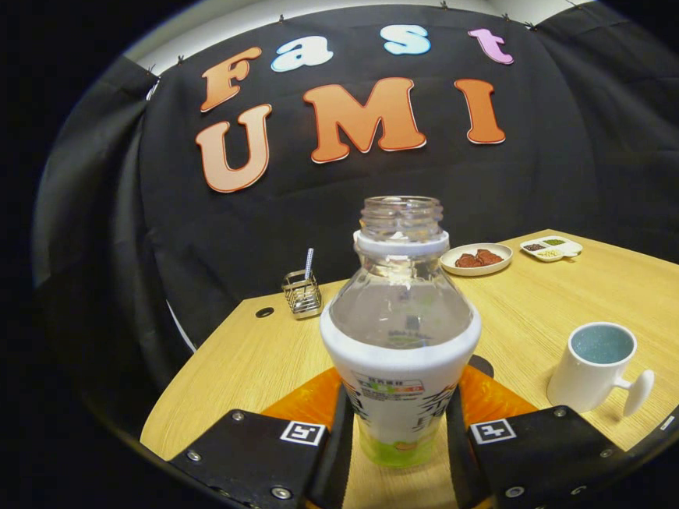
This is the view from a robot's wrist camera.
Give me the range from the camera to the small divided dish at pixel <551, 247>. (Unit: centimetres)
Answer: Maybe 53.5 centimeters.
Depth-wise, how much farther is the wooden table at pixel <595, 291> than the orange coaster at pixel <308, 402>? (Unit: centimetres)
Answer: Just about 20.5 centimeters.
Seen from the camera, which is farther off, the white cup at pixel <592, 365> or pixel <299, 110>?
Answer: Looks like pixel <299, 110>.
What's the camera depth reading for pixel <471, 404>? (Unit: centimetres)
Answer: About 7.9 centimeters.
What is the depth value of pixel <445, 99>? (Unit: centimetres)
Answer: I'd estimate 66.1 centimeters.
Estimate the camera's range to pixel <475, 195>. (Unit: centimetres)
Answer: Estimated at 73.3 centimeters.
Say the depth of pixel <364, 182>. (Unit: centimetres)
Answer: That's 73.6 centimeters.
